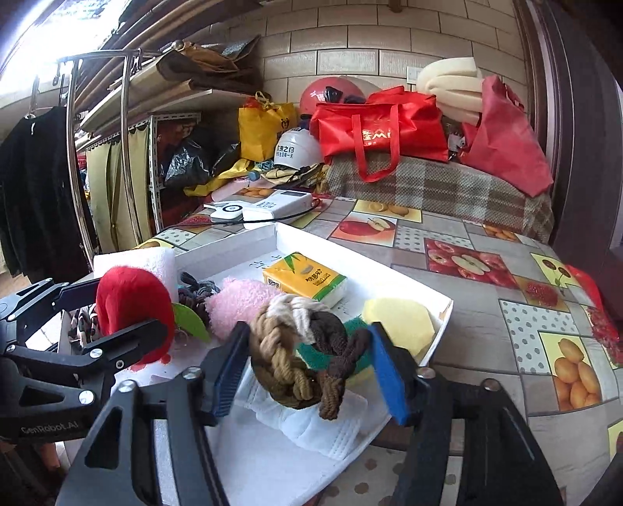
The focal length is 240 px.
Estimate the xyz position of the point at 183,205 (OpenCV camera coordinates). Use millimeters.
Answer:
(-618, -290, 1046)

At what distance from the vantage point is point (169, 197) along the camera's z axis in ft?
3.15

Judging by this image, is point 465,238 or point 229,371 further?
point 465,238

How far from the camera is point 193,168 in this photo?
0.84m

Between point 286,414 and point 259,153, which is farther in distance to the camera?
point 259,153

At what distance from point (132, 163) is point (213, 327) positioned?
1103 millimetres

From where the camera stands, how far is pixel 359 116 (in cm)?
58.6

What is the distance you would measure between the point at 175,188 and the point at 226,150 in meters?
0.34

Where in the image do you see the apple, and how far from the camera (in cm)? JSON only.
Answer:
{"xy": [132, 308], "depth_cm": 10.4}

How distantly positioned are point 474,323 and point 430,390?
8.08 inches

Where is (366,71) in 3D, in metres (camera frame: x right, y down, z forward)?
(0.241, -0.803, 0.738)

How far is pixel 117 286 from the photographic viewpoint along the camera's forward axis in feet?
0.33

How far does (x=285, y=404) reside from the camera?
104 millimetres

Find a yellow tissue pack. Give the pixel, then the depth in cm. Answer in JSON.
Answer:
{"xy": [303, 280], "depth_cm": 23.0}

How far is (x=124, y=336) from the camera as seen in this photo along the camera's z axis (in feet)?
0.30

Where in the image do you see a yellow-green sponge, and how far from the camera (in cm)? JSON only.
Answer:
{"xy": [400, 324], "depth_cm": 17.9}

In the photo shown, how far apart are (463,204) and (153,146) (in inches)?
45.75

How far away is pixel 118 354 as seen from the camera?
8.1cm

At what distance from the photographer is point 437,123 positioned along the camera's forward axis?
0.53 metres

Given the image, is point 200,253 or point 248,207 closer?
point 200,253
